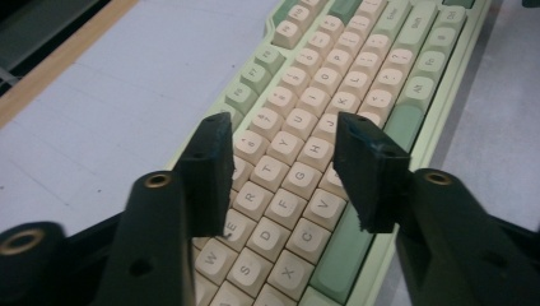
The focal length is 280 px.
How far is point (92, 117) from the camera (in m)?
0.266
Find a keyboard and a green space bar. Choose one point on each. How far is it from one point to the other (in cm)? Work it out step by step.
Keyboard: at (366, 58), depth: about 18.7 cm
Green space bar: at (333, 279), depth: about 12.7 cm
Difference in the image plane: about 12.8 cm
Depth difference = 18.7 - 12.7 = 6.0 cm
Straight-line distance = sqrt(difference in the image plane^2 + depth difference^2) = sqrt(12.8^2 + 6.0^2) = 14.1 cm
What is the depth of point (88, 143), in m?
0.250
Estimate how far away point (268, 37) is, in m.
0.214
